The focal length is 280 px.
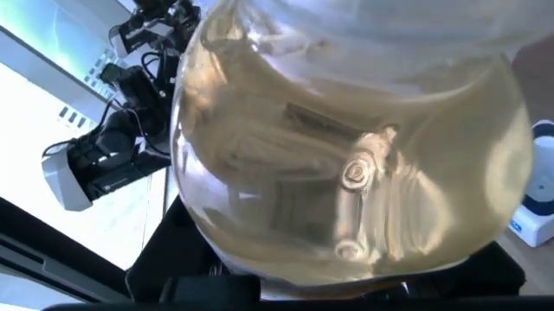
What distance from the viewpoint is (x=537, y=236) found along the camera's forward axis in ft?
0.988

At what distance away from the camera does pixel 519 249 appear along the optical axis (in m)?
0.325

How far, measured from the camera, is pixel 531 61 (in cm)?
46.0

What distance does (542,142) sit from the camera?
31.9cm
